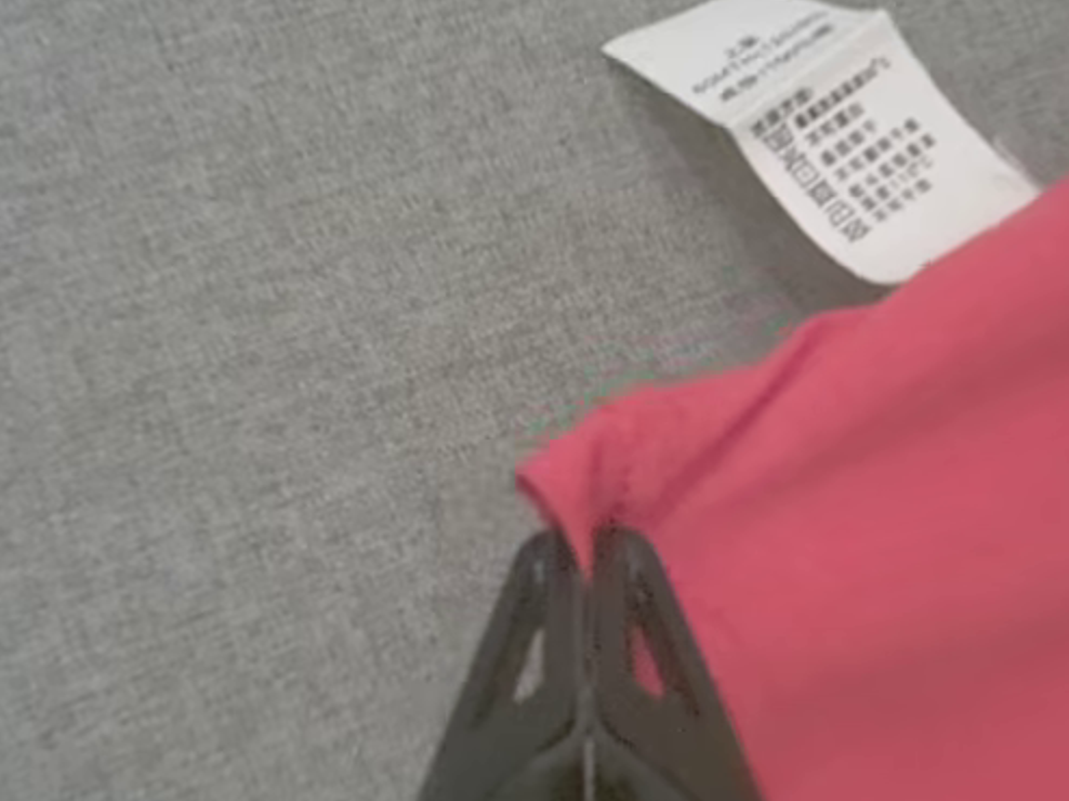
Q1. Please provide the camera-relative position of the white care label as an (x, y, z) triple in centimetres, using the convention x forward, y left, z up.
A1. (15.0, -3.0, 5.7)

